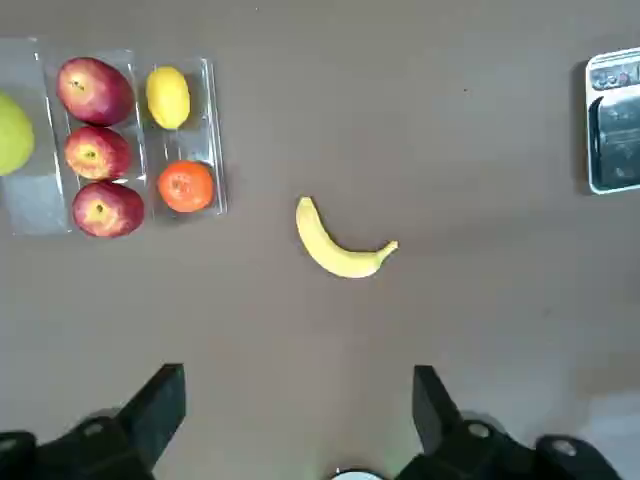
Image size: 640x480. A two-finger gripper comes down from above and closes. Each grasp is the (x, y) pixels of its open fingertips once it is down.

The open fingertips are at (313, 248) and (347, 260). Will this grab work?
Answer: No

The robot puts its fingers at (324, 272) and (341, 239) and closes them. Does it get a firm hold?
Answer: Yes

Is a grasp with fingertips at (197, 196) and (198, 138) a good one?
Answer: No

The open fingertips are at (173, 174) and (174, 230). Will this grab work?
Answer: No

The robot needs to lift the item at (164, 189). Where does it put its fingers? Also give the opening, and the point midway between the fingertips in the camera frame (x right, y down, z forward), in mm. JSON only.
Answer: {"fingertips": [[181, 155], [194, 216]], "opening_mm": 90, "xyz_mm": [-198, -88, 574]}

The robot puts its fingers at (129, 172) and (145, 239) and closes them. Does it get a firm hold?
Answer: No

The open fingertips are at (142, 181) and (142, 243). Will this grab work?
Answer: No

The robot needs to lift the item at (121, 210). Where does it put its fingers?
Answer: [[99, 175], [119, 241]]

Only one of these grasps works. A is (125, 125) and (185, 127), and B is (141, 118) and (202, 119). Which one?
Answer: B

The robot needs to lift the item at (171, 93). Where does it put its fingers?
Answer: [[144, 101], [196, 97]]

